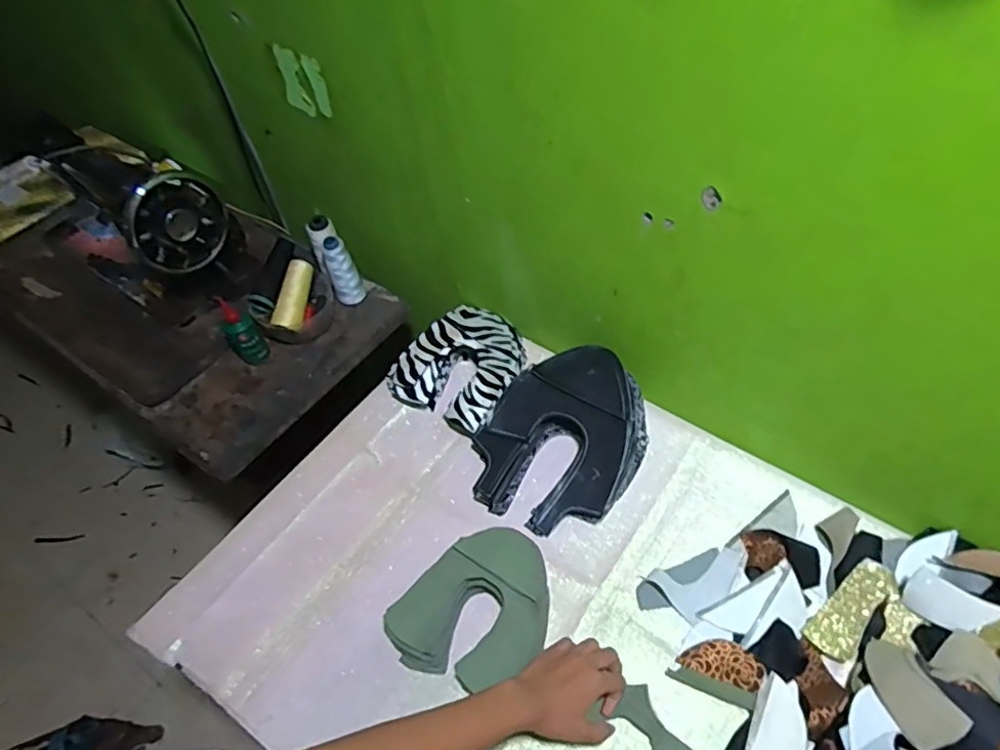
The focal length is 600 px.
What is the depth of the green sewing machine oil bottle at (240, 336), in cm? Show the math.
Opposite edges: (217, 298), (260, 363)
Actual span ~ 11.4 cm
Span in pixels = sqrt((260 - 217)**2 + (363 - 298)**2) = 78 px
Distance from the camera = focal length * actual span / span in pixels = 600 * 11.4 / 78 = 87.7 cm
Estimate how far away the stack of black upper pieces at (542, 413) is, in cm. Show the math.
Opposite edges: (550, 356), (550, 533)
Actual span ~ 22.5 cm
Span in pixels = 533 - 356 = 177 px
Distance from the camera = focal length * actual span / span in pixels = 600 * 22.5 / 177 = 76.3 cm
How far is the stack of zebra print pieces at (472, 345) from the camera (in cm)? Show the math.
Opposite edges: (488, 310), (419, 409)
Actual span ~ 17.0 cm
Span in pixels = sqrt((488 - 419)**2 + (409 - 310)**2) = 121 px
Distance from the camera = focal length * actual span / span in pixels = 600 * 17.0 / 121 = 84.3 cm
